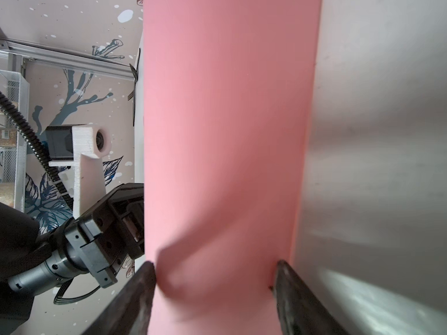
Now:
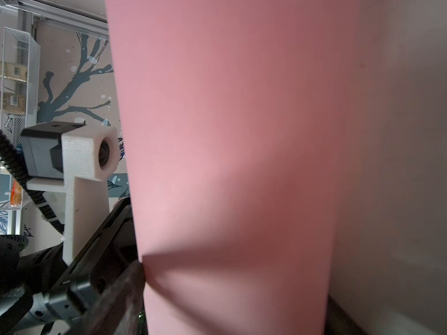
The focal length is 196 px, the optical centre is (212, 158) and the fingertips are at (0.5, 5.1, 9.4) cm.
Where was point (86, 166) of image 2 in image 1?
[88, 146]
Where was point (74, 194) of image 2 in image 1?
[80, 166]
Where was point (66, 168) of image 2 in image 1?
[75, 149]
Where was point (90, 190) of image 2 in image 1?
[91, 165]
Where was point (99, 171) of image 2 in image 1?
[97, 151]
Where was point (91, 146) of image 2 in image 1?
[91, 132]
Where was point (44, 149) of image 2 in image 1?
[61, 137]
